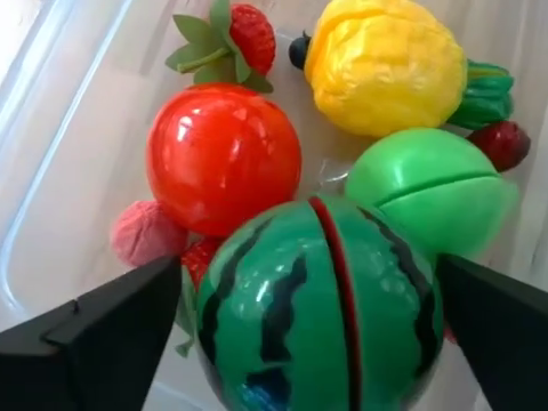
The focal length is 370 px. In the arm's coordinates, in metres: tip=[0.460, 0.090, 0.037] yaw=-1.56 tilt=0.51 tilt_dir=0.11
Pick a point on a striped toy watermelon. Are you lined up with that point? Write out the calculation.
Striped toy watermelon: pixel (315, 308)
Spot straight below the gripper: (318, 273)
Error right in the image ≈ -0.001 m
Error up in the image ≈ -0.007 m
Image right, in the arm's axes = (cos(yaw), sin(yaw)) = (cos(-1.56), sin(-1.56)) = (0.011, -1.000)
Image up, in the arm's axes = (-sin(yaw), cos(yaw)) = (1.000, 0.011)
Move = error right × image right + error up × image up = -0.001 × (0.011, -1.000) + (-0.007) × (1.000, 0.011) = (-0.007, 0.001) m
New position = tip + move = (0.460, 0.090) + (-0.007, 0.001) = (0.453, 0.091) m
Distance to move = √((-0.007)² + 0.001²) = 0.007 m
Lined up (within 0.02 m)? 0.007 < 0.02, so yes
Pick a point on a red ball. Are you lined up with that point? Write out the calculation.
Red ball: pixel (222, 154)
Spot straight below the gripper: (318, 273)
Error right in the image ≈ -0.029 m
Error up in the image ≈ 0.036 m
Image right, in the arm's axes = (cos(yaw), sin(yaw)) = (cos(-1.56), sin(-1.56)) = (0.011, -1.000)
Image up, in the arm's axes = (-sin(yaw), cos(yaw)) = (1.000, 0.011)
Move = error right × image right + error up × image up = -0.029 × (0.011, -1.000) + 0.036 × (1.000, 0.011) = (0.036, 0.029) m
New position = tip + move = (0.460, 0.090) + (0.036, 0.029) = (0.496, 0.119) m
Distance to move = √(0.036² + 0.029²) = 0.046 m
Lined up (within 0.02 m)? 0.046 ≥ 0.02, so no
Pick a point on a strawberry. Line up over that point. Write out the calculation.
Strawberry: pixel (247, 37)
Spot straight below the gripper: (318, 273)
Error right in the image ≈ -0.025 m
Error up in the image ≈ 0.089 m
Image right, in the arm's axes = (cos(yaw), sin(yaw)) = (cos(-1.56), sin(-1.56)) = (0.011, -1.000)
Image up, in the arm's axes = (-sin(yaw), cos(yaw)) = (1.000, 0.011)
Move = error right × image right + error up × image up = -0.025 × (0.011, -1.000) + 0.089 × (1.000, 0.011) = (0.089, 0.026) m
New position = tip + move = (0.460, 0.090) + (0.089, 0.026) = (0.549, 0.116) m
Distance to move = √(0.089² + 0.026²) = 0.093 m
Lined up to begin with (within 0.02 m)? 0.093 ≥ 0.02, so no
